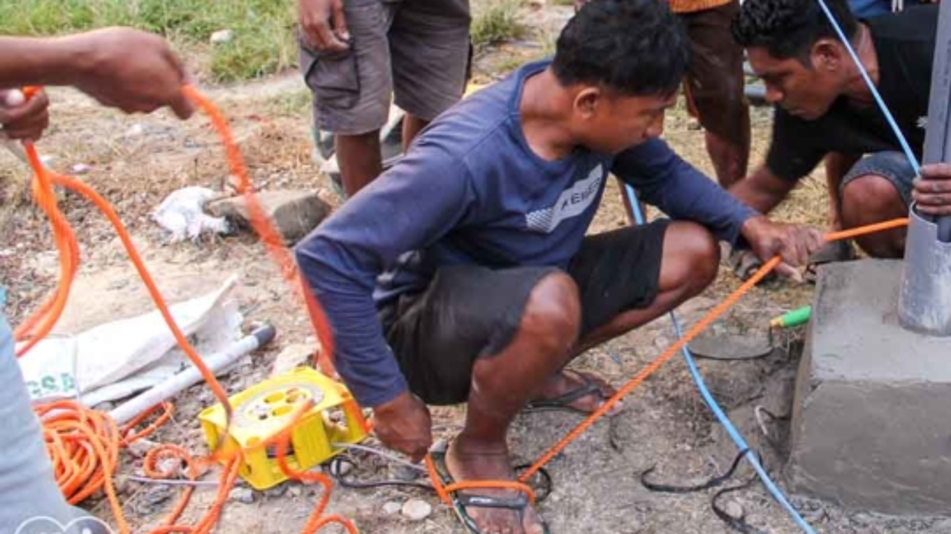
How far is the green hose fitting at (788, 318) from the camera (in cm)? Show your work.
Opposite edges: (769, 325), (811, 312)
True size ~ 11.9 cm
Size in pixels = sqrt((811 - 769)**2 + (325 - 312)**2) = 44 px
Focal length ~ 1210 px
Depth = focal length * true size / size in pixels = 1210 * 11.9 / 44 = 327.2 cm
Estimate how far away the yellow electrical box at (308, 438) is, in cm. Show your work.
Opposite edges: (212, 449), (342, 385)
True size ~ 34.0 cm
Size in pixels = sqrt((342 - 212)**2 + (449 - 385)**2) = 145 px
Depth = focal length * true size / size in pixels = 1210 * 34.0 / 145 = 283.7 cm
